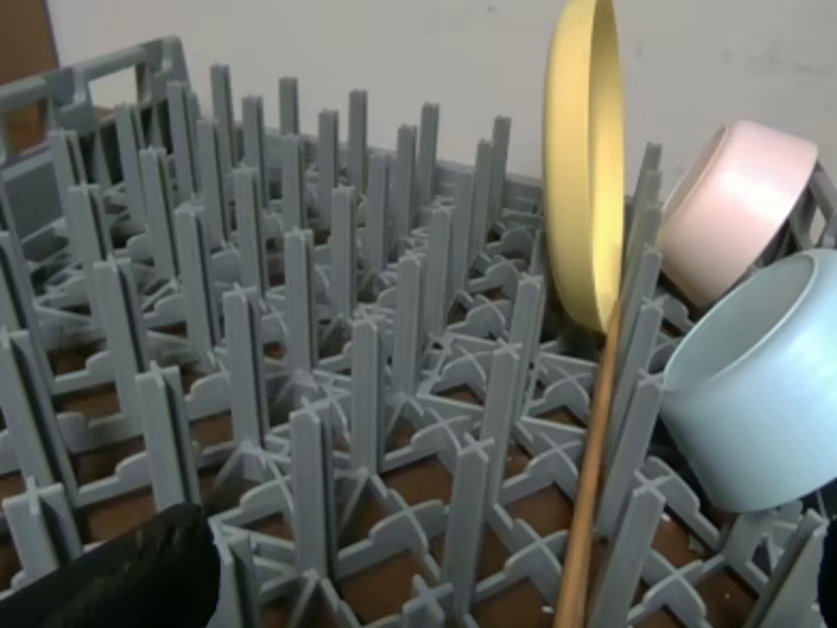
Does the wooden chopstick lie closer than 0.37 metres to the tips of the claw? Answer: Yes
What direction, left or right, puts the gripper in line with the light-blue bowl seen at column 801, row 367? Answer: Right
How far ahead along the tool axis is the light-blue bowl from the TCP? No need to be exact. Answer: 0.14 metres
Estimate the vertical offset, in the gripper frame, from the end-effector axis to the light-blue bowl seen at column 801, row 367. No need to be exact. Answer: 0.05 metres down
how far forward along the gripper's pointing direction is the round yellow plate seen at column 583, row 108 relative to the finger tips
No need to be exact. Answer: 0.23 metres
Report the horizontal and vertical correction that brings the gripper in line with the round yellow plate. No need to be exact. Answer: 0.03 metres to the right, then 0.02 metres up
